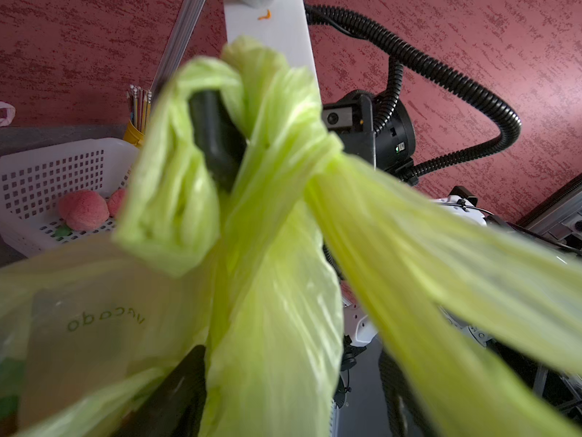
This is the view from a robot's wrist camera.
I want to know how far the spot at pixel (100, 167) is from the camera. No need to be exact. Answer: 48 centimetres
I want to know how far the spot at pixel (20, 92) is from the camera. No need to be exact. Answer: 48 centimetres
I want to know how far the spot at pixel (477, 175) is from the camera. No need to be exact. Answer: 62 centimetres
